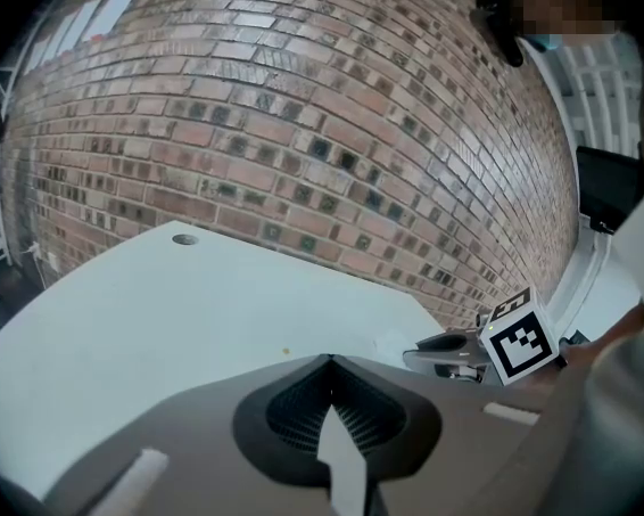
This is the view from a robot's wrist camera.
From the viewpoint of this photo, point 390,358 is 9.4 inches away.
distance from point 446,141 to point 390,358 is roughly 24.2 inches
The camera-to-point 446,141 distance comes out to 15.9 inches.
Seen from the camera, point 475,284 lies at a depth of 25.8 inches.
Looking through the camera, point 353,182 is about 16.8 inches away.
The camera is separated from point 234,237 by 17.1 inches.
